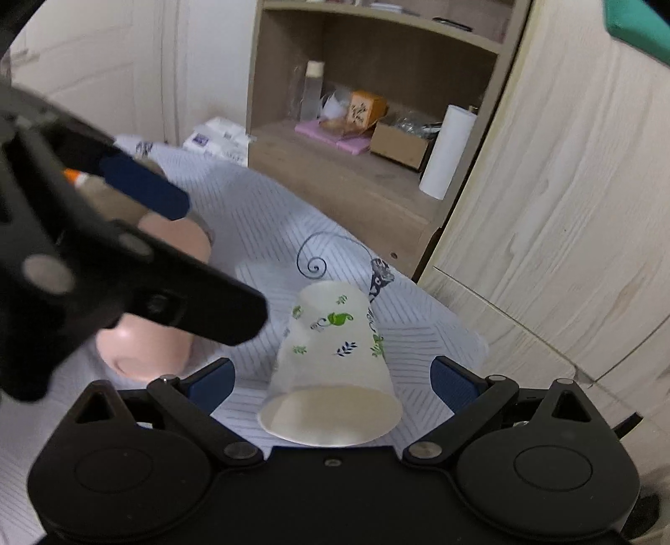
estimated depth of the wardrobe at (557, 209): 32 centimetres.
pixel (131, 109) farther than pixel (281, 99) by: 35 centimetres.
measured depth of the leaf-print paper cup at (333, 365): 12 centimetres.
excess range of pixel (254, 163) relative to pixel (108, 153): 55 centimetres.
